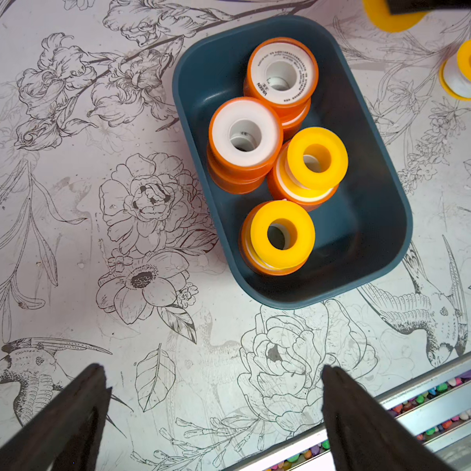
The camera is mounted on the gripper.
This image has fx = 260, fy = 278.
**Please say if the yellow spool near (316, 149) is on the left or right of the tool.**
right

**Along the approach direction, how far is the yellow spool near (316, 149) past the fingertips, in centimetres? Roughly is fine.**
roughly 20 cm

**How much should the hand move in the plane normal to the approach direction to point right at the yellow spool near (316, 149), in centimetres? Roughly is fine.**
10 cm to the right / 4 cm up

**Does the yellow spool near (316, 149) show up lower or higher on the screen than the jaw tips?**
higher

